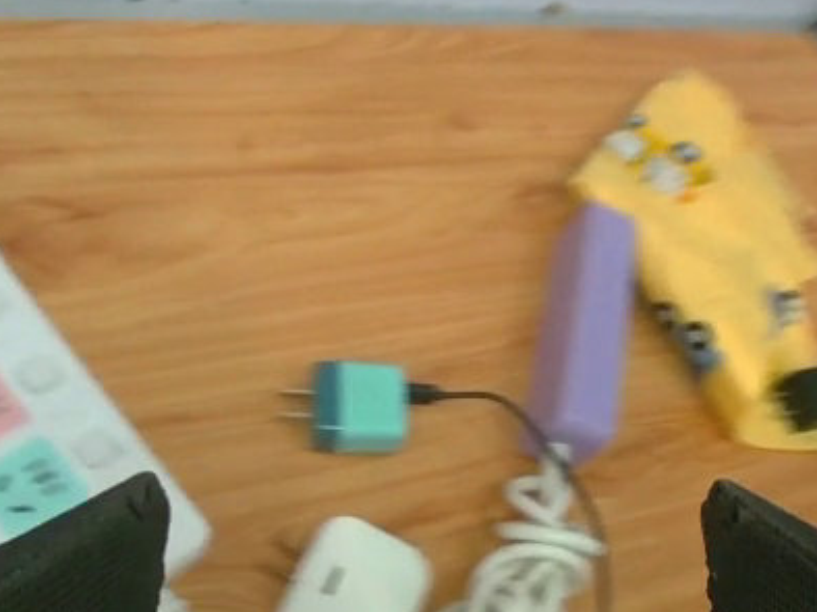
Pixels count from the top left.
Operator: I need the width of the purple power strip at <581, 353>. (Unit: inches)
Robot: Approximately 1.8 inches
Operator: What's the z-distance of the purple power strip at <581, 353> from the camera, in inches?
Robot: Approximately 18.6 inches
